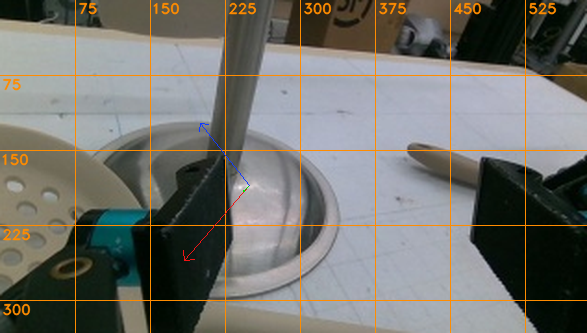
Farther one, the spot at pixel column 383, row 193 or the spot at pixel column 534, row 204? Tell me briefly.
The spot at pixel column 383, row 193, by depth.
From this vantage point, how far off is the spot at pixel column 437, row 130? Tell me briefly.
It's 38.6 cm away.
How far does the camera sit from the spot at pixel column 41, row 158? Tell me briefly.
Estimated at 17.4 cm.
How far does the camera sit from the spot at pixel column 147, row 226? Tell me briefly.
Estimated at 7.3 cm.
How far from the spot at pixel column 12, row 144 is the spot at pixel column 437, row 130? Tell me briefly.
About 33.6 cm, straight-line.
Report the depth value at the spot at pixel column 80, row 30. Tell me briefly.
Depth: 37.7 cm.
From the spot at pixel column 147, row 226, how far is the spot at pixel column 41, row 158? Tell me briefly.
About 13.0 cm apart.
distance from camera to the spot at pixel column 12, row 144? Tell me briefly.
Its depth is about 16.7 cm.
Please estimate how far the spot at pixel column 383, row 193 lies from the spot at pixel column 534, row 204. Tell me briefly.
Best guess: 20.7 cm.
